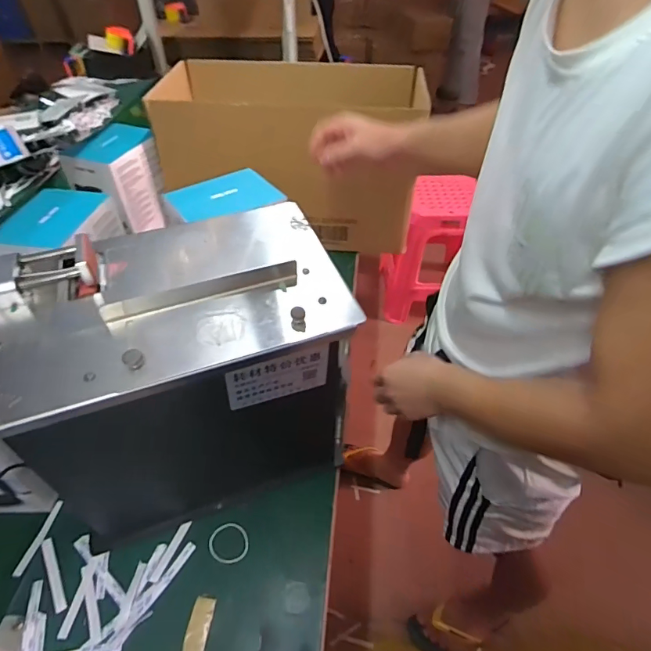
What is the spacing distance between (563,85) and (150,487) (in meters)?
0.599

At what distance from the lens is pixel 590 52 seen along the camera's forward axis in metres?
0.317

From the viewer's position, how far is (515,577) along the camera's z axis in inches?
46.21

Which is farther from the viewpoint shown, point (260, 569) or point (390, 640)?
point (390, 640)

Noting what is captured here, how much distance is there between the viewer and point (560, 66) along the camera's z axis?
353mm

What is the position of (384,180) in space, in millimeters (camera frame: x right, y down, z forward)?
(120, -294, 916)

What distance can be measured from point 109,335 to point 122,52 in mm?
1841

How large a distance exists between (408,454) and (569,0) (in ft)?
3.813

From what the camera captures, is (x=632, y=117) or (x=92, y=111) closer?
(x=632, y=117)

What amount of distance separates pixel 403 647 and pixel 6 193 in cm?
150.6

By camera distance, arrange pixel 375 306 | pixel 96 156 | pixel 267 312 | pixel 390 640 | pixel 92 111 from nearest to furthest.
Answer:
pixel 267 312 → pixel 96 156 → pixel 390 640 → pixel 92 111 → pixel 375 306

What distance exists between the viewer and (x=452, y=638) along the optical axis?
1.087 m

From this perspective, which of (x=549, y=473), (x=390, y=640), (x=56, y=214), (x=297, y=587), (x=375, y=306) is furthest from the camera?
(x=375, y=306)

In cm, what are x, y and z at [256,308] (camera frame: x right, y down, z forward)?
(-6.3, -1.5, 41.1)

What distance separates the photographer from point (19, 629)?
48.5 centimetres

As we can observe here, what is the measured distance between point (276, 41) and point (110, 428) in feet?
6.296

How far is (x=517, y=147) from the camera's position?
432 millimetres

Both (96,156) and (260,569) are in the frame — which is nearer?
(260,569)

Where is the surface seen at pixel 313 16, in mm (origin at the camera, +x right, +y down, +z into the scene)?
(-52, -1316, 1930)

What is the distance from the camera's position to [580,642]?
1.242 m

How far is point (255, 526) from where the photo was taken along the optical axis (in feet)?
1.855

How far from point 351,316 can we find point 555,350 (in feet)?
0.738

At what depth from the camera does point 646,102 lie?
0.255 meters
